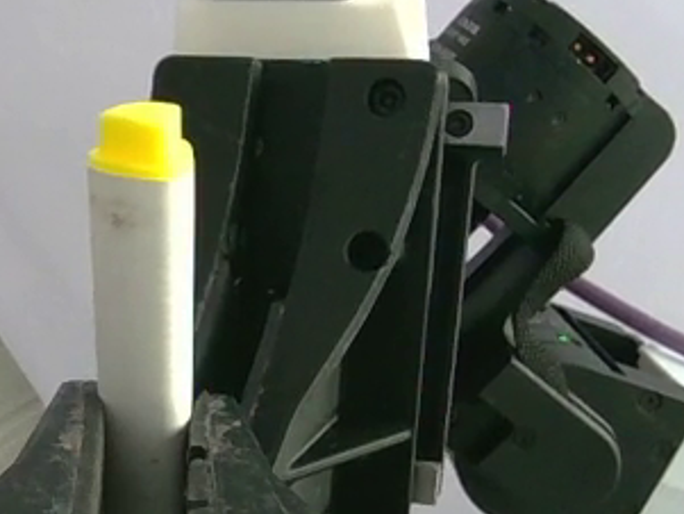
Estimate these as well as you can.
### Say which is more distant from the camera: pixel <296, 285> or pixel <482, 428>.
Between pixel <296, 285> and pixel <482, 428>, the one lying at greater depth is pixel <482, 428>.

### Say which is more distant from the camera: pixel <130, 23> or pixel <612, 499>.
Between pixel <130, 23> and pixel <612, 499>, the one lying at greater depth is pixel <130, 23>.

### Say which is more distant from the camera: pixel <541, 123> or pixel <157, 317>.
Between pixel <541, 123> and pixel <157, 317>, the one lying at greater depth is pixel <541, 123>.

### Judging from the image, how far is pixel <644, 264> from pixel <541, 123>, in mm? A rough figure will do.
The distance separating pixel <644, 264> and pixel <541, 123> is roughly 437 mm.

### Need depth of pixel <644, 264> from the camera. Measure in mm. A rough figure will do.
Looking through the camera, pixel <644, 264> is about 707 mm away.

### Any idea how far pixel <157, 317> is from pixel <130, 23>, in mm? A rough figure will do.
The real-world distance between pixel <157, 317> and pixel <130, 23> is approximately 639 mm.

